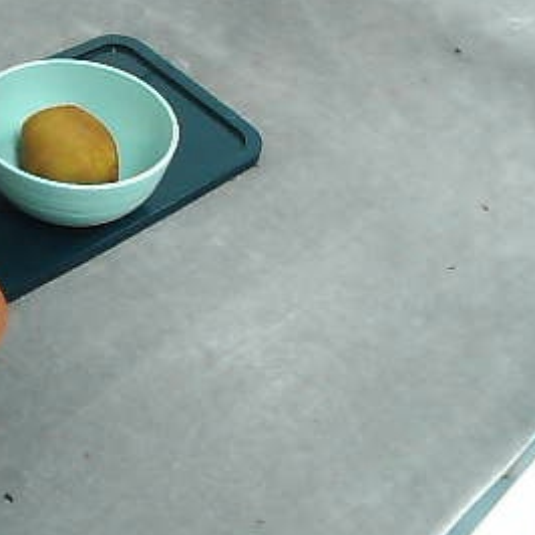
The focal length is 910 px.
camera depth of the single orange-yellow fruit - 53.5 centimetres
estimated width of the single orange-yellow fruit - 5.8 centimetres
